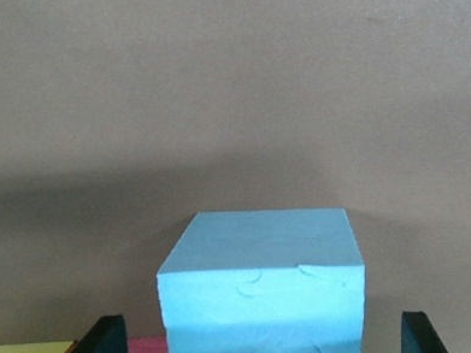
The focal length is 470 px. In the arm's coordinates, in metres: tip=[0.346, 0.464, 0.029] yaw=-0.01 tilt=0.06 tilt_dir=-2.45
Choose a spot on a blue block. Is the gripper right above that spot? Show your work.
Blue block: at (262, 288)
Going straight down, the gripper lands at: (264, 322)
Gap right in the picture ≈ 0.003 m
Gap up in the picture ≈ 0.027 m
Picture right, in the arm's axes = (cos(yaw), sin(yaw)) = (cos(-0.01), sin(-0.01)) = (1.000, -0.010)
Picture up, in the arm's axes = (-sin(yaw), cos(yaw)) = (0.010, 1.000)
Move = gap right × picture right + gap up × picture up = 0.003 × (1.000, -0.010) + 0.027 × (0.010, 1.000) = (0.003, 0.027) m
Target = tip + move = (0.346, 0.464) + (0.003, 0.027) = (0.349, 0.491) m
Length of the move = √(0.003² + 0.027²) = 0.027 m
Lined up (within 0.02 m)? 0.027 ≥ 0.02, so no
